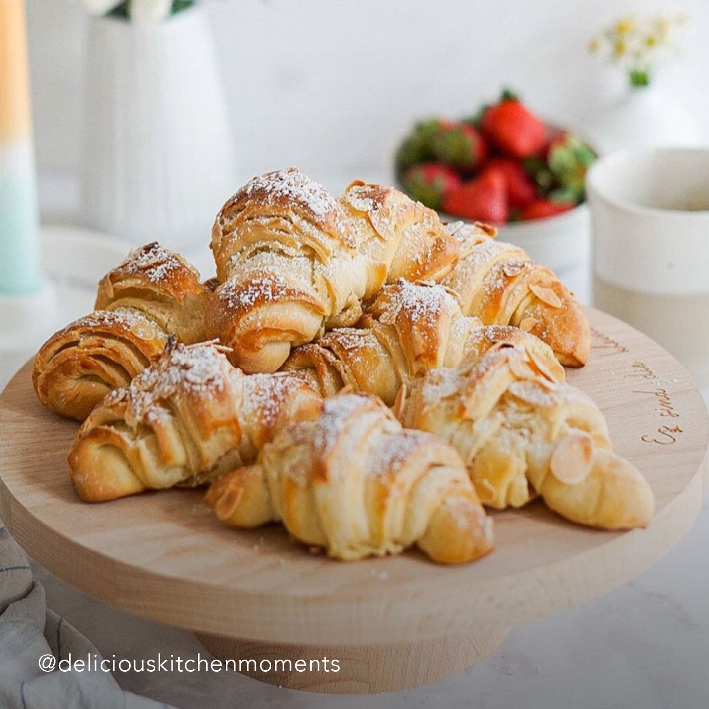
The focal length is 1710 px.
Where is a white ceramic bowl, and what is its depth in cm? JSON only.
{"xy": [553, 238], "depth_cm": 104.7}
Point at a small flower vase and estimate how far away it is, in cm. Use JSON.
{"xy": [156, 130], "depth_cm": 106.5}
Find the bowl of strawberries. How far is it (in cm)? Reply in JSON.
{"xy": [504, 177], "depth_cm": 108.7}
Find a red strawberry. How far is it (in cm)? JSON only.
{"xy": [479, 198], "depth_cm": 105.5}
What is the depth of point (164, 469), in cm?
73.0
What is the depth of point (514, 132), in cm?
109.3
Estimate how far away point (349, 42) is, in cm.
119.5
